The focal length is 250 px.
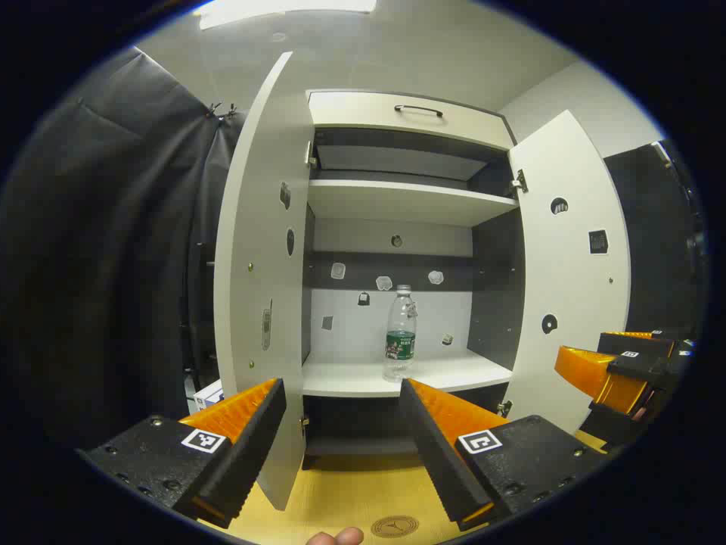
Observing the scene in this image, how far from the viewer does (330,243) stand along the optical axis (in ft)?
2.196

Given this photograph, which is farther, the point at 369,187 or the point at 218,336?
the point at 369,187

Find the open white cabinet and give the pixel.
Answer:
(409,115)

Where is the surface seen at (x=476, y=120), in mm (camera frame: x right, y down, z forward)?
(296, -434, 447)

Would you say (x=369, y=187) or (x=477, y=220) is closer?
(x=369, y=187)

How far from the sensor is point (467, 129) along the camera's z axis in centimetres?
44.3

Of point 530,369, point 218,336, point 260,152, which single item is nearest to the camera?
point 218,336

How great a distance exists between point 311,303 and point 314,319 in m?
0.052

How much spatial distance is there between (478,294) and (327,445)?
2.000ft

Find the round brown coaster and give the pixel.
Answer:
(394, 525)

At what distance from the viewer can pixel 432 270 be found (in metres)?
0.688

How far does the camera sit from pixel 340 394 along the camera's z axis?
39.5cm

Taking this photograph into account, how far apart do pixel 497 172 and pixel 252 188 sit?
615 millimetres

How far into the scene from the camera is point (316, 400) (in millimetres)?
621

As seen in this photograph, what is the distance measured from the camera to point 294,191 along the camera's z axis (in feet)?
1.044

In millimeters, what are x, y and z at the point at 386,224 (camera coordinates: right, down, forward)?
(70, -158, 686)

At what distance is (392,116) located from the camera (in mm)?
432

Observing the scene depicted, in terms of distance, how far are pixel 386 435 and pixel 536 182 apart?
2.426 ft

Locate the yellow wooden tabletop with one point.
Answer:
[345, 492]

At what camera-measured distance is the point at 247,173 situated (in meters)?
0.157
